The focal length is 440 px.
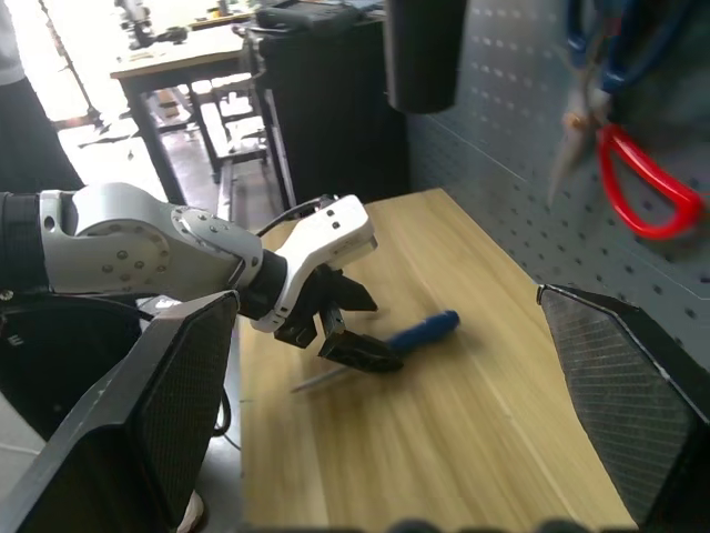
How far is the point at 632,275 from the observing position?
0.29m

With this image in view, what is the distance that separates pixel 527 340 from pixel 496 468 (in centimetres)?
12.3

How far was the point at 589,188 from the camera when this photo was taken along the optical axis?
1.039 feet

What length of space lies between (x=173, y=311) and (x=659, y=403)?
83mm

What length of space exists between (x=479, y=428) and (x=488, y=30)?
350mm

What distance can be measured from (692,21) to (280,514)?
1.171 ft

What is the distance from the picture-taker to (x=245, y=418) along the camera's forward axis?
35.4 cm

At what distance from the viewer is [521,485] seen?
27.4 centimetres

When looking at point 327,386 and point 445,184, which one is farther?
point 445,184

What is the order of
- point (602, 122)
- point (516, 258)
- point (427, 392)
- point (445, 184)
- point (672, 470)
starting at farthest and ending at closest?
point (445, 184)
point (516, 258)
point (427, 392)
point (602, 122)
point (672, 470)

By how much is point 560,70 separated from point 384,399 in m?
0.28

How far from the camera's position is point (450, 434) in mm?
312

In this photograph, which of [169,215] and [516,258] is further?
[516,258]

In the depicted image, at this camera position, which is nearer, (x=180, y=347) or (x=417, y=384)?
(x=180, y=347)

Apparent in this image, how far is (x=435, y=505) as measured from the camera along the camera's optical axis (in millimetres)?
272

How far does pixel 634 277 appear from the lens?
0.971 feet

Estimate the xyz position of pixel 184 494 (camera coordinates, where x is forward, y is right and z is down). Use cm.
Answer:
(7.2, -2.7, 3.8)

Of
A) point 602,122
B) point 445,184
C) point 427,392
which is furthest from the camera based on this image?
point 445,184

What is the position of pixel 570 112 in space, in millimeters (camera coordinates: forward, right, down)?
(310, 158, -109)

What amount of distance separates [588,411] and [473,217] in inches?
19.31

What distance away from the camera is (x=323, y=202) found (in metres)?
0.36

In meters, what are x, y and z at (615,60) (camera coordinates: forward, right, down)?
(0.238, 0.147, -0.113)

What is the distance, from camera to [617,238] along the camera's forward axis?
30.1cm
